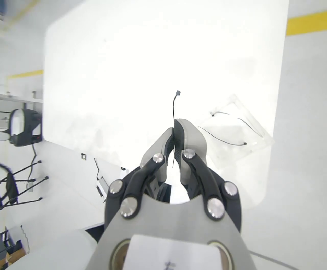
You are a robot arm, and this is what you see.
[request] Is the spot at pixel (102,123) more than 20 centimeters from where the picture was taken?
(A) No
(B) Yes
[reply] B
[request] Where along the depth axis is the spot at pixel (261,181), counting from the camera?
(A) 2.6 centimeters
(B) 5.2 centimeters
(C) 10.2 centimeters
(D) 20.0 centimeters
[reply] D
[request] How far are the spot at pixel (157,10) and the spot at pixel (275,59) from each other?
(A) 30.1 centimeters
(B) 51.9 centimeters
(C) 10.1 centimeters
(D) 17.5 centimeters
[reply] A
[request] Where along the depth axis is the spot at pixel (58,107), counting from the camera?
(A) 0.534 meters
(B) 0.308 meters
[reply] A
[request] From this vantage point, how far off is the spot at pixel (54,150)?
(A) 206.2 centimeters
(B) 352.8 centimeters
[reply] A
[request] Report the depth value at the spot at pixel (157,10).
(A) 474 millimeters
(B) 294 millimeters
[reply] B
